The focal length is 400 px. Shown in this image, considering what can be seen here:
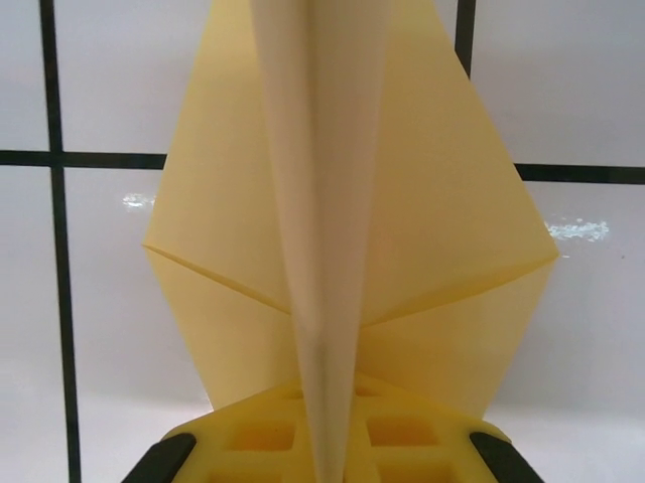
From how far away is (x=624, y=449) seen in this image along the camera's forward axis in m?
0.099

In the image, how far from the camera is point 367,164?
8.8 cm

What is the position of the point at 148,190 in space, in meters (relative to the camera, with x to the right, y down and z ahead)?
(-0.044, -0.014, 0.101)

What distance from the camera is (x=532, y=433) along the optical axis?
3.95 inches

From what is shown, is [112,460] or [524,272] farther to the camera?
[112,460]

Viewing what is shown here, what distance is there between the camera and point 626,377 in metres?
0.096

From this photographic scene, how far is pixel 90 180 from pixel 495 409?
119mm

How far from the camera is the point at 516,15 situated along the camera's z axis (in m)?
0.087

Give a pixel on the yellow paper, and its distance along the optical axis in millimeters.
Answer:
(443,201), 84 millimeters

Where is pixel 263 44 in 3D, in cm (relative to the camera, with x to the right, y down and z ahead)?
(-1.3, -4.3, 8.6)

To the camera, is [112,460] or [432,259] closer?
[432,259]

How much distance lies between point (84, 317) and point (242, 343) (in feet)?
0.155

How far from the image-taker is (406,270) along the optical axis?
0.087m

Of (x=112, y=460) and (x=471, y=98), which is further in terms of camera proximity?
(x=112, y=460)

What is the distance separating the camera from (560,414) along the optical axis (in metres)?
0.099

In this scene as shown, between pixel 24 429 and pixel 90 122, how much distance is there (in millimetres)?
90

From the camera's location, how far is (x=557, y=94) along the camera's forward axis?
8.9 cm
